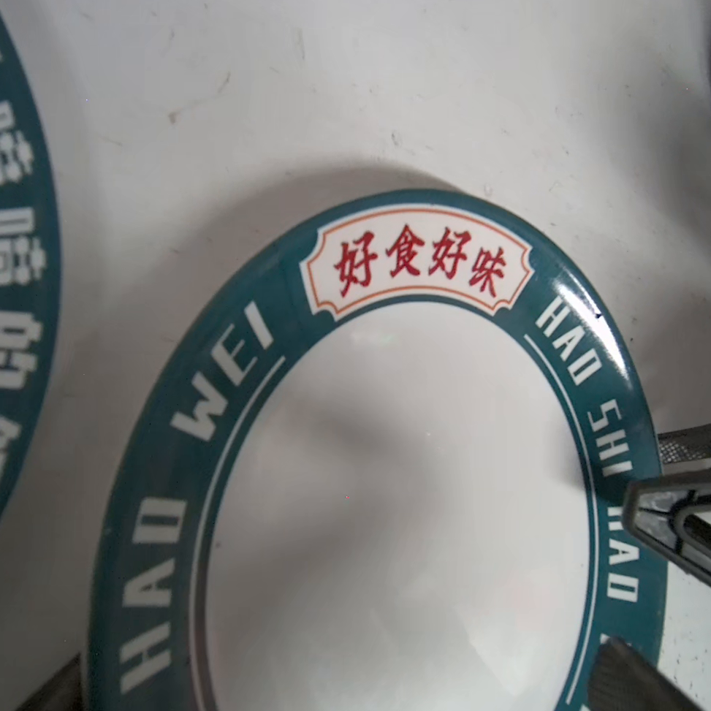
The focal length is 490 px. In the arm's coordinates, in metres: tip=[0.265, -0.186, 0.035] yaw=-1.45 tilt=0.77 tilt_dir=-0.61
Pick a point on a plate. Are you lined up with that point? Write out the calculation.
Plate: pixel (372, 566)
Going straight down, the gripper lands at: (294, 626)
Gap right in the picture ~ 0.022 m
Gap up in the picture ~ 0.009 m
Picture right, in the arm's axes = (cos(yaw), sin(yaw)) = (cos(-1.45), sin(-1.45)) = (0.121, -0.993)
Picture up, in the arm's axes = (-sin(yaw), cos(yaw)) = (0.993, 0.121)
Move = gap right * picture right + gap up * picture up = 0.022 * (0.121, -0.993) + 0.009 * (0.993, 0.121) = (0.012, -0.021) m
New position = tip + move = (0.265, -0.186) + (0.012, -0.021) = (0.277, -0.207) m
Length of the move = sqrt(0.012**2 + (-0.021)**2) = 0.024 m
Lined up (within 0.02 m)? 0.024 >= 0.02, so no
